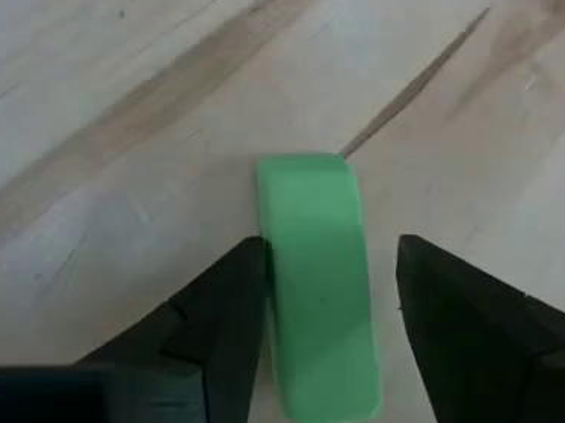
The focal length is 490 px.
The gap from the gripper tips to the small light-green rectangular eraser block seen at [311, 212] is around 17 mm.
